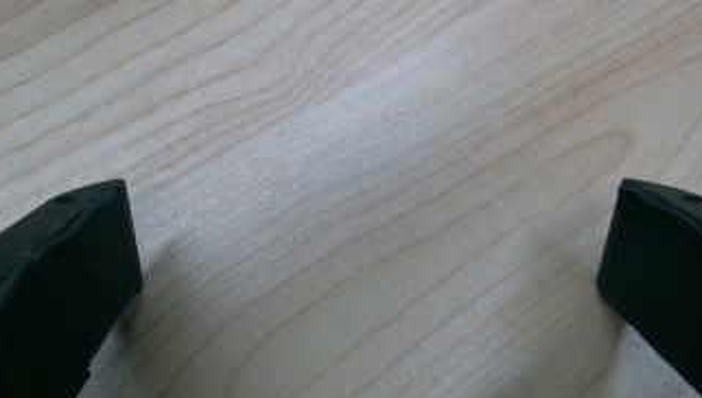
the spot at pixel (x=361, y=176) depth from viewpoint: 0.104 m.
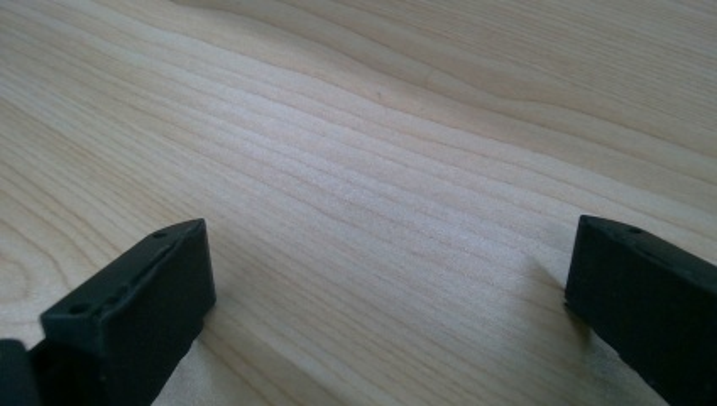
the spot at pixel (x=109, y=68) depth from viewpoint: 0.134 m.
